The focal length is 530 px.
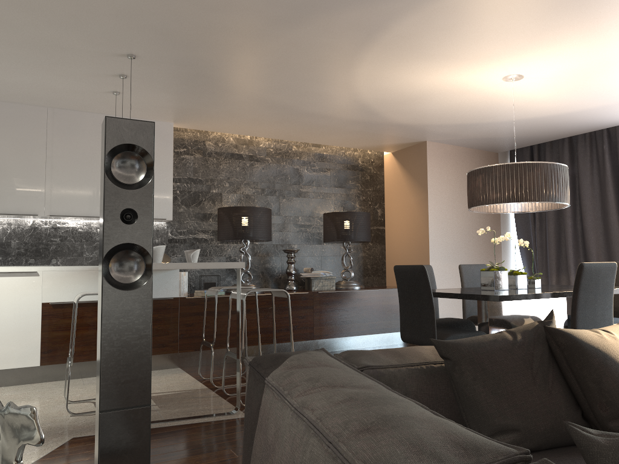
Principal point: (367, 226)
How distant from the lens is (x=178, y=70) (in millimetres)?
4128

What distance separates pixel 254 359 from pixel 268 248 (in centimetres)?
490

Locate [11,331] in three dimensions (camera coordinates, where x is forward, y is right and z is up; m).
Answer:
(4.46, -2.99, -0.88)

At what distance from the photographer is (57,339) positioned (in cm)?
462

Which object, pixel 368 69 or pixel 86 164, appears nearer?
pixel 368 69

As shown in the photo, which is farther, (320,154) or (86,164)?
(320,154)

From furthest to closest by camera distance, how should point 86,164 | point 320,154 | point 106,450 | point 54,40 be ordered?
point 320,154, point 86,164, point 54,40, point 106,450

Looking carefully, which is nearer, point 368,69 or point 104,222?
point 104,222

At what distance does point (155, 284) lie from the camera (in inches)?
200

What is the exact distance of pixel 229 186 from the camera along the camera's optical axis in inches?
245

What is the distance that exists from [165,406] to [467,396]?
2.88 m

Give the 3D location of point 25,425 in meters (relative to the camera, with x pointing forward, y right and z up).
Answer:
(0.59, -0.38, -0.22)

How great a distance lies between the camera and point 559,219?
270 inches

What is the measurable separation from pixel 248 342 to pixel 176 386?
1.20 m

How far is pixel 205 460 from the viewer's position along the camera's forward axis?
8.75 feet

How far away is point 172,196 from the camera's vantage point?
555 centimetres

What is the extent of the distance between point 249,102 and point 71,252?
2.37 metres

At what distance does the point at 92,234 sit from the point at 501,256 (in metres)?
5.00

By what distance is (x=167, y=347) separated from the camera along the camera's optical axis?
16.7 ft

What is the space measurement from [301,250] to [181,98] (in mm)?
2510

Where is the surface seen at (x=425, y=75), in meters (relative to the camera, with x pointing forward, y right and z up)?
(4.32, 0.47, 1.23)

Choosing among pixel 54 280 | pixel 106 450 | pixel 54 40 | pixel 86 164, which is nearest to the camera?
pixel 106 450

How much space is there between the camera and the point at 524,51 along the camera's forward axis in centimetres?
387
